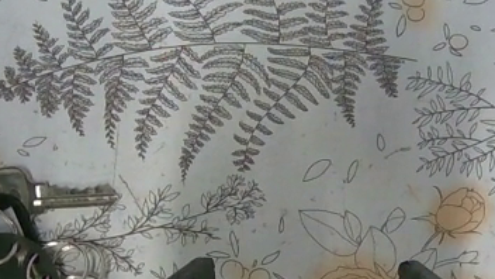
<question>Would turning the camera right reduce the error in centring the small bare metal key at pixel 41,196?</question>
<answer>no</answer>
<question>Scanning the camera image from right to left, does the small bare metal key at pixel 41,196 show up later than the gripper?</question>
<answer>yes</answer>
